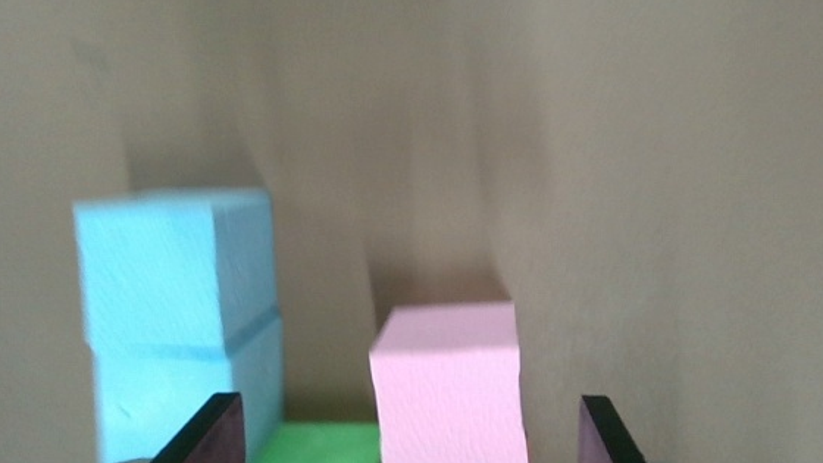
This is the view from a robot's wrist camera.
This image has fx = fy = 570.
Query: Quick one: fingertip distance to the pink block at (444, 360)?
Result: About 4.9 centimeters from the pink block at (444, 360).
